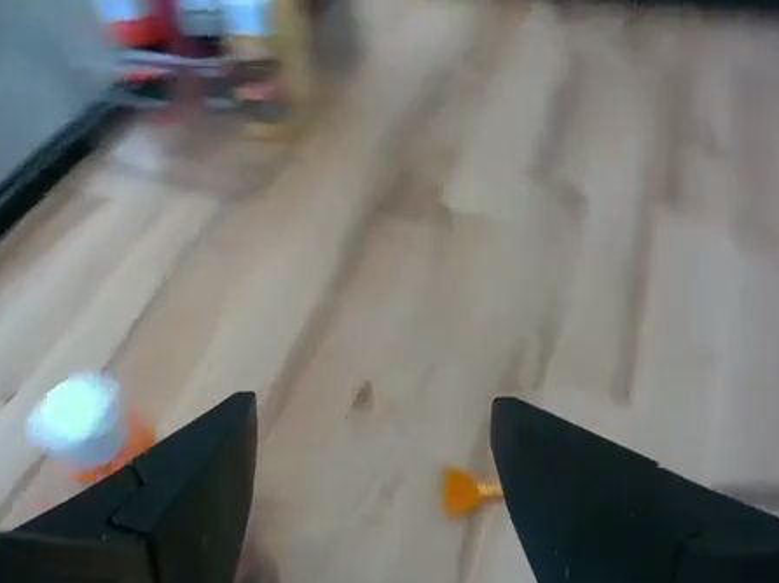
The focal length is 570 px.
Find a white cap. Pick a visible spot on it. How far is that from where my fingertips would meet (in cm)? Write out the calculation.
Where the fingertips would meet: at (377, 418), depth ~ 11.0 cm
White cap: at (77, 426), depth ~ 18.6 cm
Ahead = object depth - fingertip depth = 18.6 - 11.0 = 7.6 cm
Right of the fingertips ~ -9.2 cm
Down from the fingertips ~ 1.6 cm
Total distance = sqrt(ahead**2 + right**2 + down**2) = sqrt(7.6**2 + (-9.2)**2 + 1.6**2) = 12.0 cm
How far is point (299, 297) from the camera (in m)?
0.340
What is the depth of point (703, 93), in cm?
43.5
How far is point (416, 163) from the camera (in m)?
0.408
